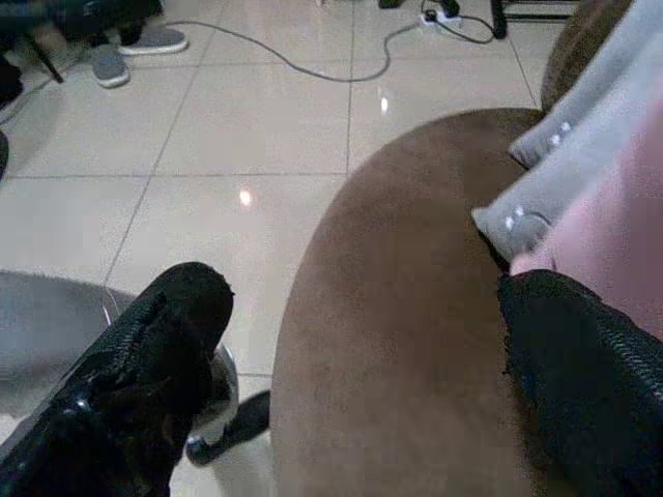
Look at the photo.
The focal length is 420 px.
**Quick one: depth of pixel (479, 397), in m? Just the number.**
0.390

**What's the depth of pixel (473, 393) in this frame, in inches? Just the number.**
15.4

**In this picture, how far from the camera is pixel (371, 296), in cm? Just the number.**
47.0

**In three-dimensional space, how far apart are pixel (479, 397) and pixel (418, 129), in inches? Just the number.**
17.4

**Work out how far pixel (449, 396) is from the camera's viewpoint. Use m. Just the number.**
0.393

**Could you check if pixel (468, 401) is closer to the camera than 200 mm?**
No

